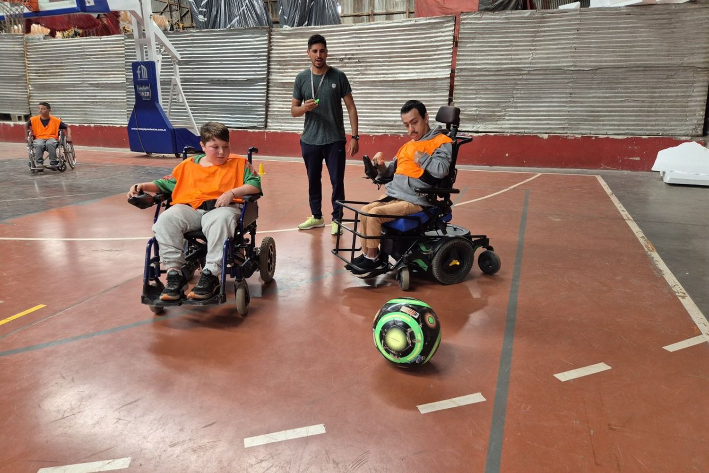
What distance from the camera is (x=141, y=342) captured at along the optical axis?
265cm

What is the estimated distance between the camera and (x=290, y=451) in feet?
5.95

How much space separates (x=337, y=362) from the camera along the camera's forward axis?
245cm

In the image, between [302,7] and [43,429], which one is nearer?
[43,429]

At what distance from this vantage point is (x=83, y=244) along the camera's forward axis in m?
4.46

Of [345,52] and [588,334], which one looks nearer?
[588,334]

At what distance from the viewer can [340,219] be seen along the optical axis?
3.76 m

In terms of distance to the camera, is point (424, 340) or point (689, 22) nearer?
point (424, 340)

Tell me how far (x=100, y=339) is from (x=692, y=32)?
35.3 feet

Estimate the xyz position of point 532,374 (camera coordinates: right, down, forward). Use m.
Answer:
(0.90, 0.70, 2.34)

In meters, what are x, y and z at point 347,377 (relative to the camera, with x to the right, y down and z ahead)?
(-0.04, 0.70, 2.31)

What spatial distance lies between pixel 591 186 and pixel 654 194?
0.91 metres

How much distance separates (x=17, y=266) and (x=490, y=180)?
6.94 meters

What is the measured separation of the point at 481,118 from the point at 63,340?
9274 mm

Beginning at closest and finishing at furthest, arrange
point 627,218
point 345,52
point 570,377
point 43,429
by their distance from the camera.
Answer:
1. point 43,429
2. point 570,377
3. point 627,218
4. point 345,52

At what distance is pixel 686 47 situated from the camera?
8742mm

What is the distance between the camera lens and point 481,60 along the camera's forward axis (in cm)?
998

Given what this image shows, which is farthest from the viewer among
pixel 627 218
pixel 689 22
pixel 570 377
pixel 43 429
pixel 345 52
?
pixel 345 52

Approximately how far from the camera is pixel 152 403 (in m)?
2.10

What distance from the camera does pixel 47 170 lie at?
912cm

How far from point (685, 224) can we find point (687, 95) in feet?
16.9

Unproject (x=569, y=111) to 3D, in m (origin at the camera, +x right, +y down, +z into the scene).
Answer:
(4.44, -2.57, 9.53)

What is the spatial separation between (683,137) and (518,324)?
8.31 m
